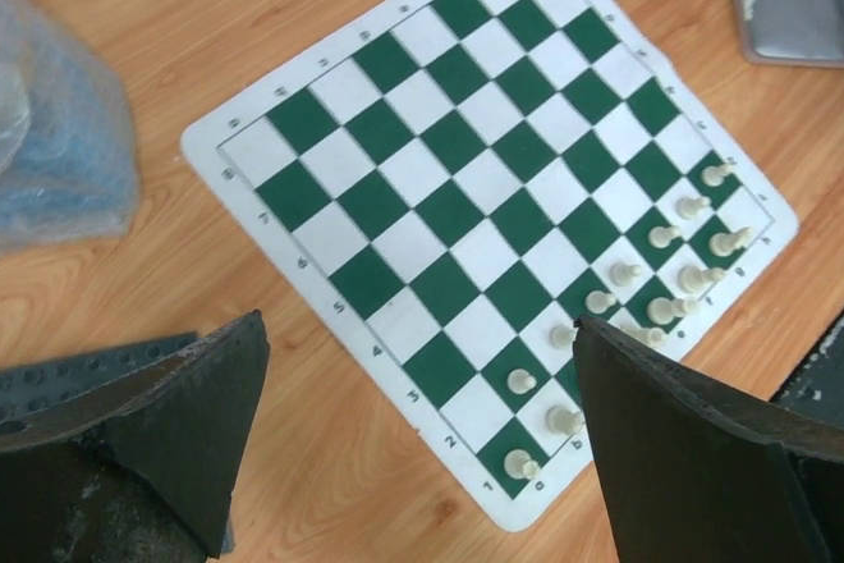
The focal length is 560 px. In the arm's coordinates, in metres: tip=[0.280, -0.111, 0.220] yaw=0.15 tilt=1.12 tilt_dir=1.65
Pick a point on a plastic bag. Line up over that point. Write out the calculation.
Plastic bag: at (7, 172)
Spot straight below the gripper: (369, 361)
Error right in the picture ≈ -0.180 m
Error up in the picture ≈ 0.081 m
Picture right, in the arm's axes = (cos(yaw), sin(yaw)) = (cos(0.15), sin(0.15)) = (0.989, 0.149)
Picture up, in the arm's axes = (-sin(yaw), cos(yaw)) = (-0.149, 0.989)
Move = error right × picture right + error up × picture up = -0.180 × (0.989, 0.149) + 0.081 × (-0.149, 0.989) = (-0.190, 0.053) m
New position = tip + move = (0.280, -0.111) + (-0.190, 0.053) = (0.090, -0.058) m
Distance to move = √((-0.190)² + 0.053²) = 0.197 m
Lined up before moving (within 0.02 m)? 0.197 ≥ 0.02, so no
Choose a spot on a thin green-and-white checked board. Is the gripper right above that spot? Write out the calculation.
Thin green-and-white checked board: at (454, 160)
Spot straight below the gripper: (369, 361)
Error right in the picture ≈ 0.054 m
Error up in the picture ≈ 0.139 m
Picture right, in the arm's axes = (cos(yaw), sin(yaw)) = (cos(0.15), sin(0.15)) = (0.989, 0.149)
Picture up, in the arm's axes = (-sin(yaw), cos(yaw)) = (-0.149, 0.989)
Move = error right × picture right + error up × picture up = 0.054 × (0.989, 0.149) + 0.139 × (-0.149, 0.989) = (0.033, 0.146) m
New position = tip + move = (0.280, -0.111) + (0.033, 0.146) = (0.313, 0.035) m
Distance to move = √(0.033² + 0.146²) = 0.150 m
Lined up (within 0.02 m)? 0.150 ≥ 0.02, so no
